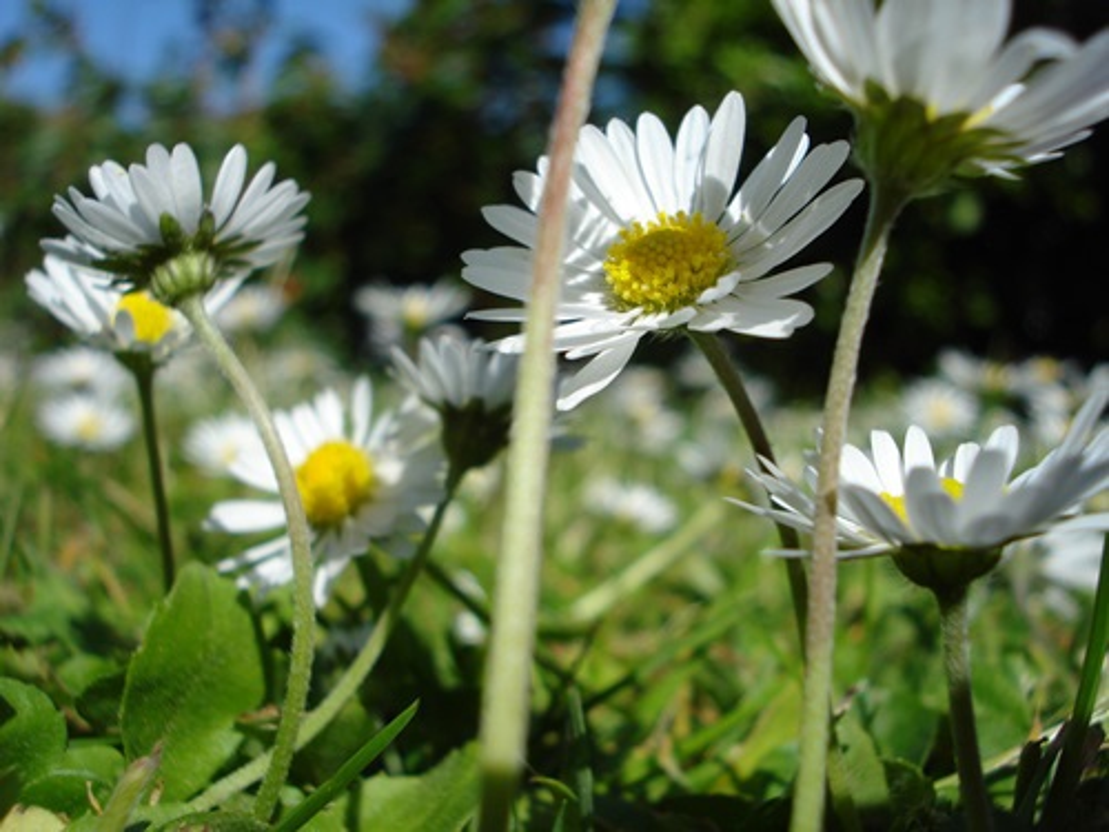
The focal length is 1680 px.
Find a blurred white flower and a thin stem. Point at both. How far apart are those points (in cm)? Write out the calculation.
Blurred white flower: pixel (178, 216), depth ~ 15.8 cm
Thin stem: pixel (347, 677), depth ~ 16.2 cm
Difference in the image plane ~ 4.7 cm
Depth difference = 16.2 - 15.8 = 0.4 cm
Distance = sqrt(difference in the image plane**2 + depth difference**2) = sqrt(4.7**2 + 0.4**2) = 4.7 cm
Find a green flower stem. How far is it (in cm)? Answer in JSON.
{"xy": [293, 542], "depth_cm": 14.9}
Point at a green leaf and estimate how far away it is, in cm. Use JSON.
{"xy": [191, 682], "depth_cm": 16.3}
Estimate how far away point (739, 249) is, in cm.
16.1
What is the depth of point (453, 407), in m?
0.192
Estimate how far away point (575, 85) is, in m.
0.125
